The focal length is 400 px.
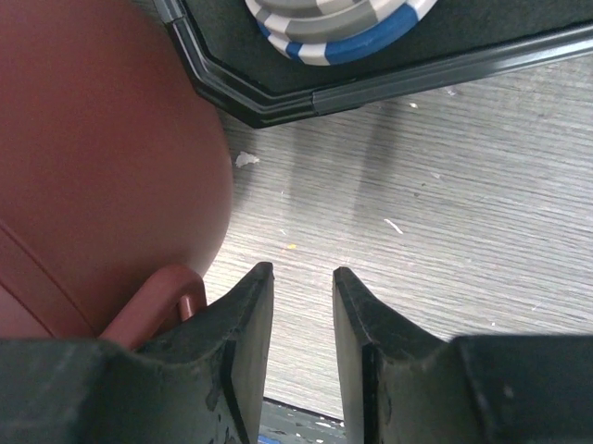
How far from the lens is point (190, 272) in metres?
0.102

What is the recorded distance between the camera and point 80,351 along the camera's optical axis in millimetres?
35

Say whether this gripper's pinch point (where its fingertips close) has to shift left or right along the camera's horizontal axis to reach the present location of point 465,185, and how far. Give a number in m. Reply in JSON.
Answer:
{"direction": "right", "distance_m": 0.060}

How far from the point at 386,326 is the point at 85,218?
0.067m

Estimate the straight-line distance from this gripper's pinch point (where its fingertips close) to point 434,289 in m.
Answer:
0.067

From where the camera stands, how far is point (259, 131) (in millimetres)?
153

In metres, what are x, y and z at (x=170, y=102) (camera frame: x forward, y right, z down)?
(0.108, -0.034, -0.032)

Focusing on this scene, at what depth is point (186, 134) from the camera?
112mm

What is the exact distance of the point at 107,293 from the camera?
0.087 meters

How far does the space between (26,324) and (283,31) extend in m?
0.071

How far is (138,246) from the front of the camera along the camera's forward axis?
0.312ft

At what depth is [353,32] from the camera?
68 millimetres

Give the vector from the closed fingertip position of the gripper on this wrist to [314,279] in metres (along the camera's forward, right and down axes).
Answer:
(0.045, 0.007, 0.008)

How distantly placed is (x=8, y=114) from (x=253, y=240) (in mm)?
122

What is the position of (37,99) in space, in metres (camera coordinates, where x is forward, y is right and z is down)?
(0.080, -0.051, -0.024)

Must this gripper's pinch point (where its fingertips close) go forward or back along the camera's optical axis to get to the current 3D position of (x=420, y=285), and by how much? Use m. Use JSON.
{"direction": "forward", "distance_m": 0.029}

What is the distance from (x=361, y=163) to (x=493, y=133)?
4.5 cm

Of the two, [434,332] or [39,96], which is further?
[434,332]

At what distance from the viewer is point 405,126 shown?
0.136 metres

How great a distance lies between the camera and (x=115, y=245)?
0.089m

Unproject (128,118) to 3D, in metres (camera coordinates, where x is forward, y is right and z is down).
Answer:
(0.095, -0.039, -0.024)

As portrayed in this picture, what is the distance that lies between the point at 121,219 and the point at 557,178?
0.441ft

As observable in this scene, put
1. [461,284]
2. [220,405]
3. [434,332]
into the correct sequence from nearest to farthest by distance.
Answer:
1. [220,405]
2. [461,284]
3. [434,332]

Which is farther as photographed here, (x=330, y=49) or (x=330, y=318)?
(x=330, y=318)

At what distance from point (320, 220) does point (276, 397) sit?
0.543 feet

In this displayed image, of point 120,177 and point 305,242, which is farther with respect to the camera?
point 305,242

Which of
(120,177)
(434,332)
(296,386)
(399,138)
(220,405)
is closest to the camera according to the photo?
(220,405)
